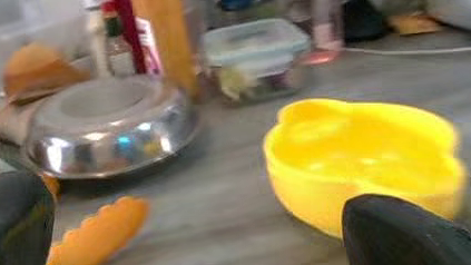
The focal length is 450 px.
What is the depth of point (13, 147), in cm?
49.5
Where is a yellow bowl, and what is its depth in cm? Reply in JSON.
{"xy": [332, 150], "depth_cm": 30.4}
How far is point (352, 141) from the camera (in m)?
0.299
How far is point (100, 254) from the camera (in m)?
0.287
